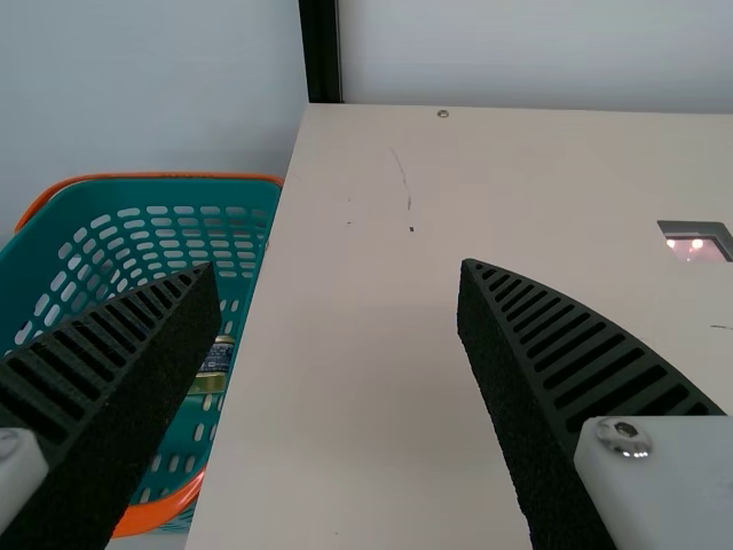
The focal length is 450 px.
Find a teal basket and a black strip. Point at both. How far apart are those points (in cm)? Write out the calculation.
Teal basket: pixel (110, 235), depth ~ 56.0 cm
Black strip: pixel (312, 22), depth ~ 49.0 cm
Gap in the image plane ~ 35.0 cm
Depth gap = 56.0 - 49.0 = 7.0 cm
Total distance = sqrt(gap in the image plane**2 + depth gap**2) = sqrt(35.0**2 + 7.0**2) = 35.7 cm
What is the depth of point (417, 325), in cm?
34.0
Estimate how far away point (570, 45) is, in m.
0.540
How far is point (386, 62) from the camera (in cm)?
56.5
